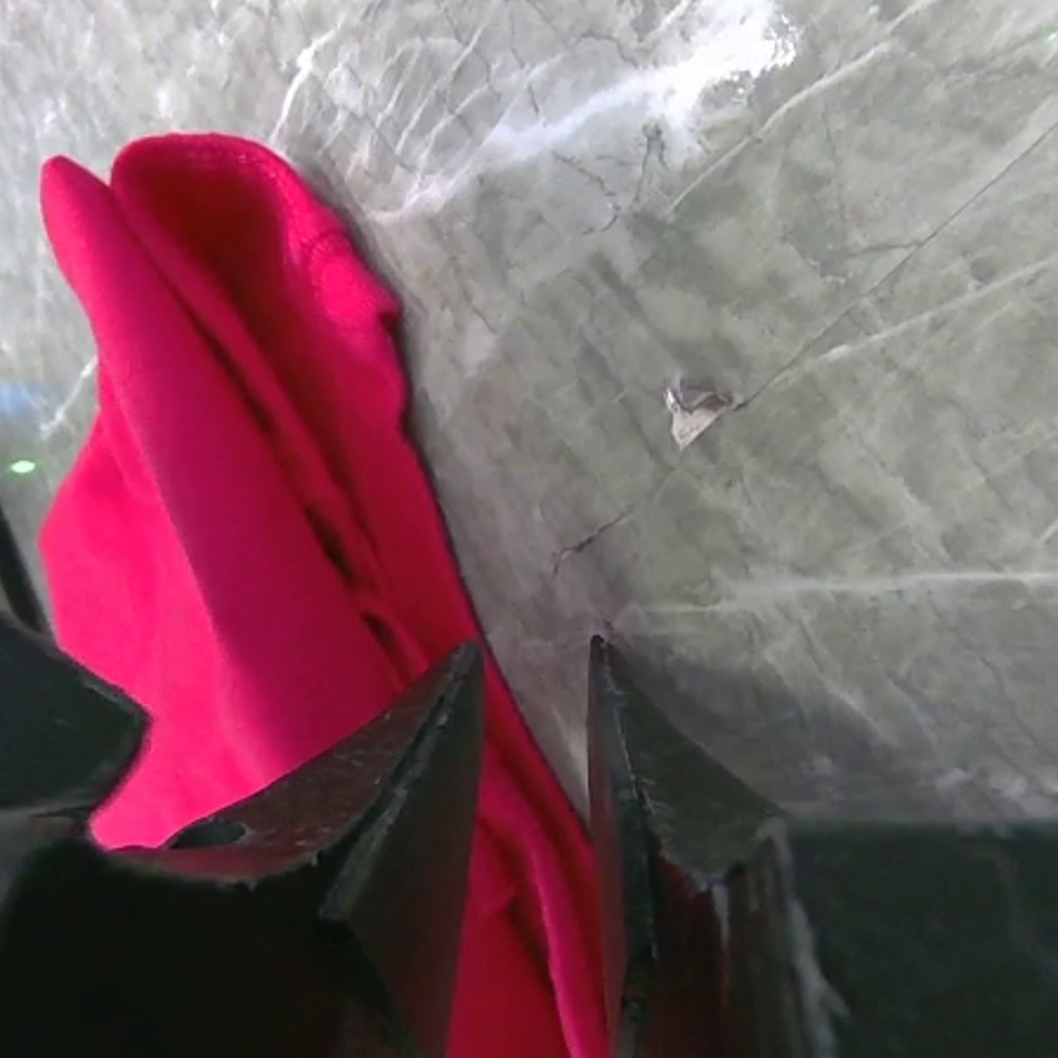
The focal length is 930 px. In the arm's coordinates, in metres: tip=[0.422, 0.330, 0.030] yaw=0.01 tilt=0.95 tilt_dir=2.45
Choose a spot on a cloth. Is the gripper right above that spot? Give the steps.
Cloth: pixel (251, 570)
Where the gripper would land: (586, 642)
Offset right in the picture ≈ -0.043 m
Offset up in the picture ≈ 0.010 m
Picture right, in the arm's axes = (cos(yaw), sin(yaw)) = (cos(0.01), sin(0.01)) = (1.000, 0.010)
Picture up, in the arm's axes = (-sin(yaw), cos(yaw)) = (-0.010, 1.000)
Move = offset right * picture right + offset up * picture up = -0.043 * (1.000, 0.010) + 0.010 * (-0.010, 1.000) = (-0.043, 0.010) m
New position = tip + move = (0.422, 0.330) + (-0.043, 0.010) = (0.379, 0.340) m
Length of the move = sqrt((-0.043)^2 + 0.010^2) = 0.044 m
Lined up (within 0.02 m)? 0.044 >= 0.02, so no
